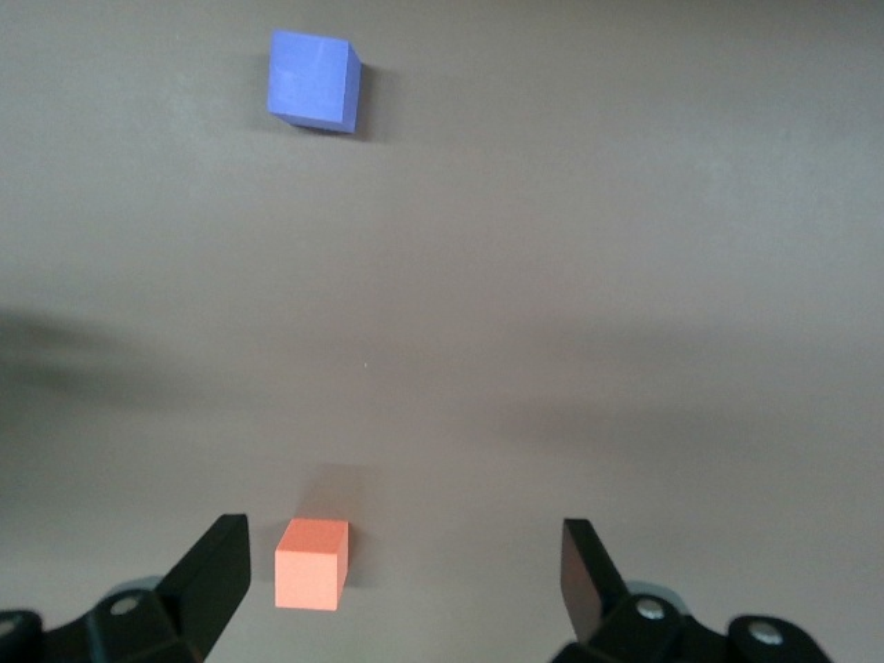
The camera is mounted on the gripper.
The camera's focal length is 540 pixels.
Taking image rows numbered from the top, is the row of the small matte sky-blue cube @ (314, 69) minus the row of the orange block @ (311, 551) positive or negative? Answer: negative
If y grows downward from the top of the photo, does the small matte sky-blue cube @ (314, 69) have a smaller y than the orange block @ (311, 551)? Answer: yes
